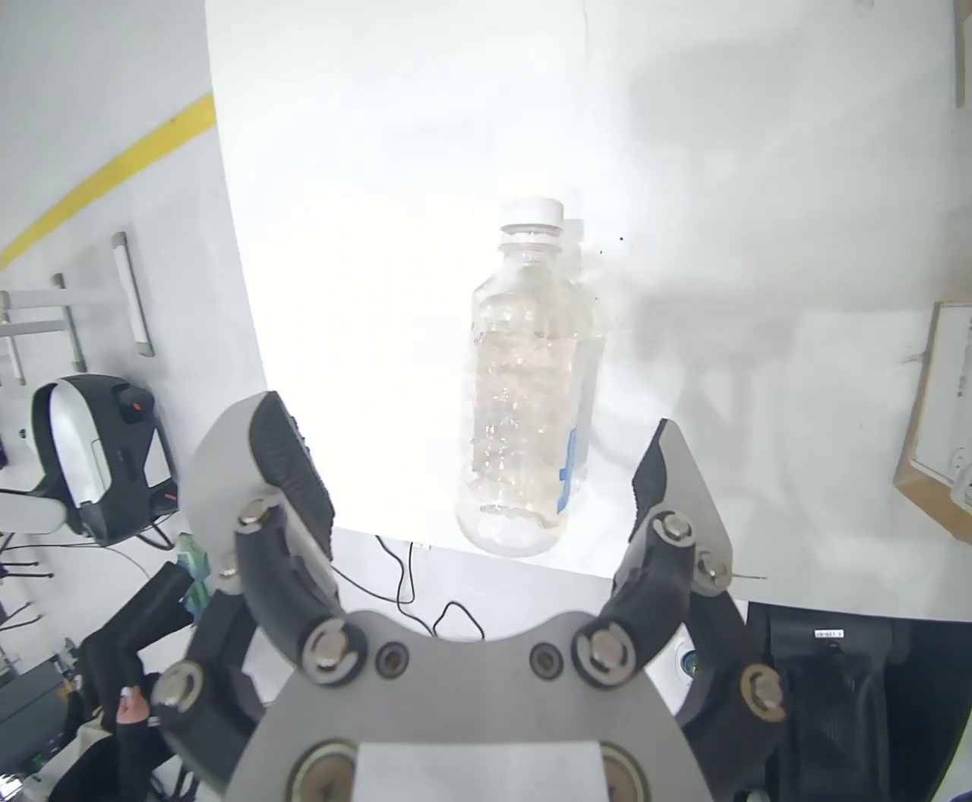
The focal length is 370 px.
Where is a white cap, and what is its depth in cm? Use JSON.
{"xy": [521, 209], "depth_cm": 19.8}
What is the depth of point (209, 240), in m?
1.133
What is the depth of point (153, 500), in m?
1.456
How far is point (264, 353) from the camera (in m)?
0.313
